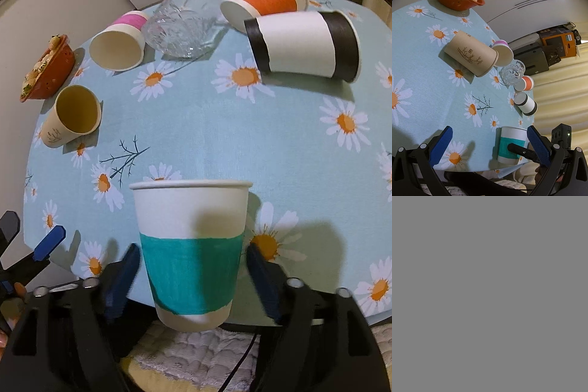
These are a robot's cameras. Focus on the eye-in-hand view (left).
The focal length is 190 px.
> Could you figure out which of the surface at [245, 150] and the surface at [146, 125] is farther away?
The surface at [146, 125]
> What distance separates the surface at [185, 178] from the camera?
0.158 m
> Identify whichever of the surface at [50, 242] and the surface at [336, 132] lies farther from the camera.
The surface at [50, 242]
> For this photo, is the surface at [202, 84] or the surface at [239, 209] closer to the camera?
The surface at [239, 209]
